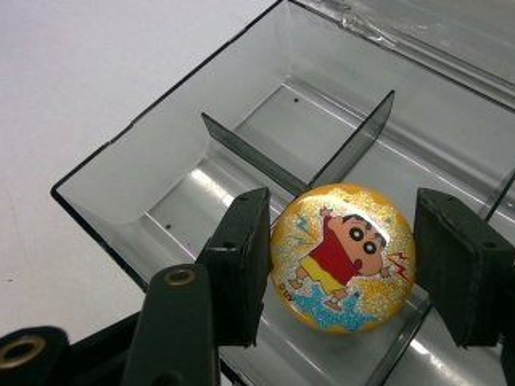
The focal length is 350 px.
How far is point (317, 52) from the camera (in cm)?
16.6
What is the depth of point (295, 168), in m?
0.164
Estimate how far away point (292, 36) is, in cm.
16.6
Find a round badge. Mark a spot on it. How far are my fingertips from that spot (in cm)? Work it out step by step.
Where the fingertips would meet: at (339, 213), depth: about 11.2 cm
Round badge: at (343, 261), depth: about 8.5 cm
Ahead = object depth - fingertip depth = 8.5 - 11.2 = -2.7 cm
Right of the fingertips: about -0.1 cm
Down from the fingertips: about 1.0 cm
Distance = sqrt(ahead^2 + right^2 + down^2) = sqrt((-2.7)^2 + (-0.1)^2 + 1.0^2) = 2.9 cm
